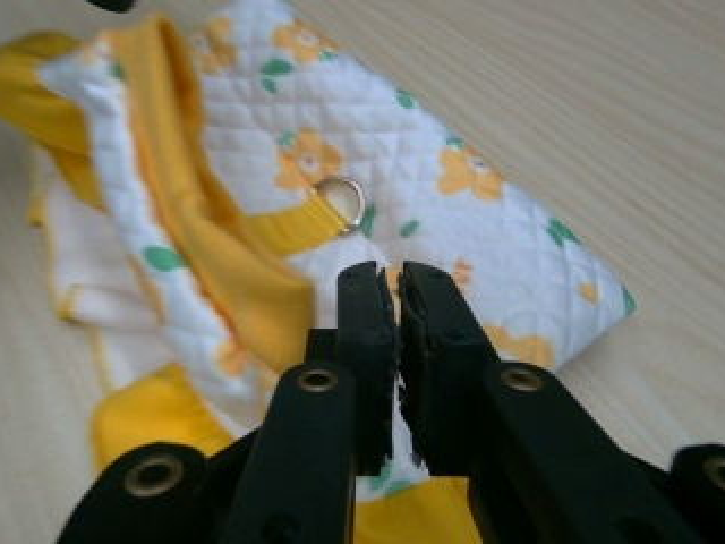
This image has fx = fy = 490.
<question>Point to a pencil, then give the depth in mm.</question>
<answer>No pencil visible.</answer>
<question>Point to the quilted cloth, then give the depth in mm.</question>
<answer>(456, 214), 175 millimetres</answer>
